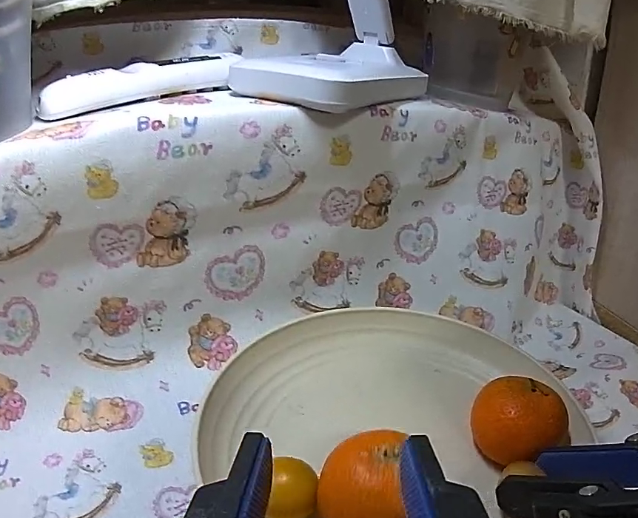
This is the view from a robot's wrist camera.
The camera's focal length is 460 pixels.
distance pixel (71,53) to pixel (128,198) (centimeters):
15.1
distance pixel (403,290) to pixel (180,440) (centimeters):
18.6
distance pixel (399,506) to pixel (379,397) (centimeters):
10.5
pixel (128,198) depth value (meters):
0.209
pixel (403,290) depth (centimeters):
32.3
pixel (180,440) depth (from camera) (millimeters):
209
